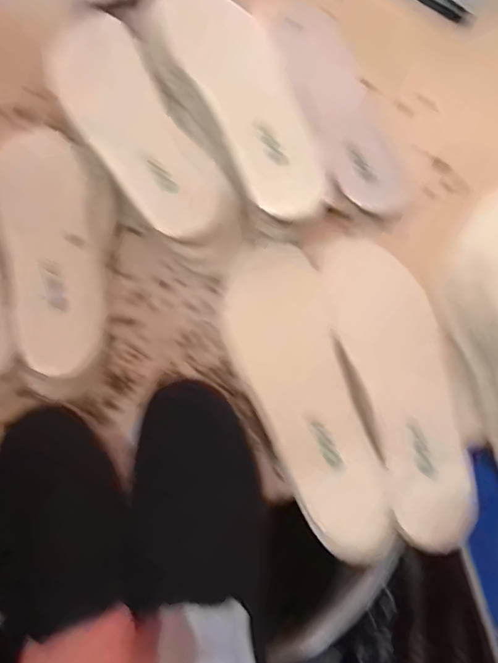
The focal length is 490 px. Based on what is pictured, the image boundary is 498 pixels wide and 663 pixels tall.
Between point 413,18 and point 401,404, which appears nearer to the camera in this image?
point 401,404

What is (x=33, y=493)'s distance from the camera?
39.0 centimetres

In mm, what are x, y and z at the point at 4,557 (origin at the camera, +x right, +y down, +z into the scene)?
(-193, 178, 383)

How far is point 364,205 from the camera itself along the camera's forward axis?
457 millimetres

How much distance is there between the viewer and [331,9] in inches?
21.13

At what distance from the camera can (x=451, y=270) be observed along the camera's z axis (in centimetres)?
43.7

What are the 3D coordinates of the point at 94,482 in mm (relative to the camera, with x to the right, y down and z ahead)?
(-131, 128, 412)

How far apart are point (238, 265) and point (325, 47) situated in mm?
261

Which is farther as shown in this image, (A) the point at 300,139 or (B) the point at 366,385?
(A) the point at 300,139

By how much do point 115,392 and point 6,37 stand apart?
51.9cm

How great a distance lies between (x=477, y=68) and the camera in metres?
0.521

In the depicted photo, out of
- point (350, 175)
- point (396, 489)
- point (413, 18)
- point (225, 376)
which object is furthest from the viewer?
point (413, 18)

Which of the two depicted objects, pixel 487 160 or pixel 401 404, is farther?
pixel 487 160

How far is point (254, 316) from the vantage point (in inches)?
16.50

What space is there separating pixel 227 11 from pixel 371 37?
181 mm

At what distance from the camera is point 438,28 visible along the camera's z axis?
539mm

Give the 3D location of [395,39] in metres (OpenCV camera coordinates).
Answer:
(0.160, -0.319, 0.531)

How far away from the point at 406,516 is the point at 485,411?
0.107 meters

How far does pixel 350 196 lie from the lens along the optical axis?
456mm

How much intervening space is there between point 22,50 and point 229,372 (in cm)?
55.1

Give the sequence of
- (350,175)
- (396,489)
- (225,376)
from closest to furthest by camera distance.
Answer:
(396,489) → (225,376) → (350,175)

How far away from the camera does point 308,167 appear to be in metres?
0.444

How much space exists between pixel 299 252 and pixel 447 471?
0.215 m
